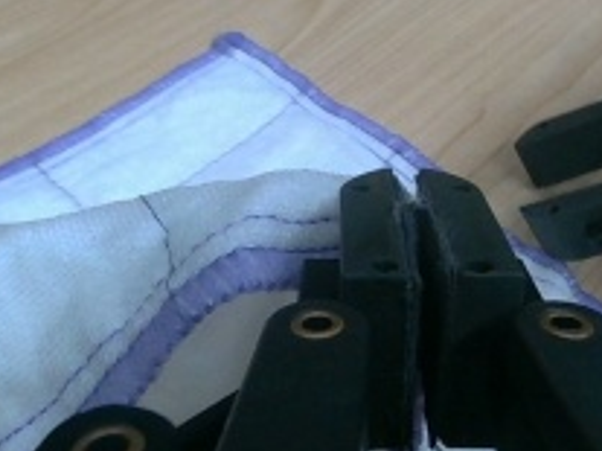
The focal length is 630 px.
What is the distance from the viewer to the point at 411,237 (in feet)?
0.317

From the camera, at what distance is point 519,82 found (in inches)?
10.37

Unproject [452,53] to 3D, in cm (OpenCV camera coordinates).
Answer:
(6.7, -7.5, 27.1)

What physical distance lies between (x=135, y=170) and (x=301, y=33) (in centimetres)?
9.8

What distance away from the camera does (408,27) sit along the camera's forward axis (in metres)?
0.278

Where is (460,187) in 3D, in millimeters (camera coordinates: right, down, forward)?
(27, -6, 104)

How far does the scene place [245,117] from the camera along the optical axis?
24.1cm

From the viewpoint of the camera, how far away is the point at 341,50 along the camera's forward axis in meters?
0.267

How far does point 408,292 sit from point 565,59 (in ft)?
0.777

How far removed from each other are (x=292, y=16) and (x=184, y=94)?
6.7 centimetres

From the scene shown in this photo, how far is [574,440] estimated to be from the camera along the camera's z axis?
56mm

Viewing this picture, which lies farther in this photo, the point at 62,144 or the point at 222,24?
the point at 222,24

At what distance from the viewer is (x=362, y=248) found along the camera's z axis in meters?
0.086

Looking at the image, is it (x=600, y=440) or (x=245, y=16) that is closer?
(x=600, y=440)

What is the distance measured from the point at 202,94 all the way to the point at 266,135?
1.25 inches

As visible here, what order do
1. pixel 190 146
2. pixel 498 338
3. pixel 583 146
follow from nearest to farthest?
pixel 498 338 → pixel 583 146 → pixel 190 146

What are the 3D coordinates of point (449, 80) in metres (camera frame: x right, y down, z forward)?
(0.063, -0.062, 0.262)

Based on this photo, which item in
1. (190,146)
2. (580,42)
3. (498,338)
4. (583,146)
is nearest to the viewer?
(498,338)

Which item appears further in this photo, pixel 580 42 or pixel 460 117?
pixel 580 42

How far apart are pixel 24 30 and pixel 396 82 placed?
153mm

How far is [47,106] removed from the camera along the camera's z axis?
23.9cm

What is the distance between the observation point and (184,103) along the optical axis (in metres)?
0.242

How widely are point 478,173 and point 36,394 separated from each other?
0.169 metres
